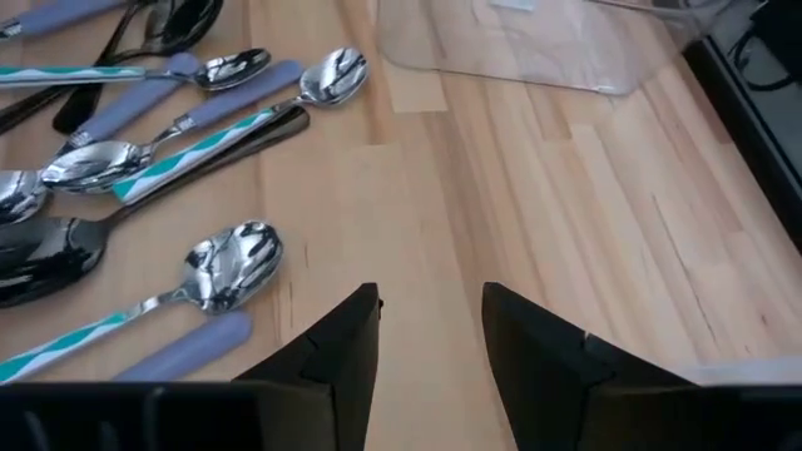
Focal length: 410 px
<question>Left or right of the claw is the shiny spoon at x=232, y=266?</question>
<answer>Left, as far as I can tell.</answer>
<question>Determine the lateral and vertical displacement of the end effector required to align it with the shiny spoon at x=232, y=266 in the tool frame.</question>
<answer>Go 9.7 centimetres to the left and 3.8 centimetres down.</answer>
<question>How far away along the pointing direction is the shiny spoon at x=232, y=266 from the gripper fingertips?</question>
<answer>9.5 centimetres.</answer>
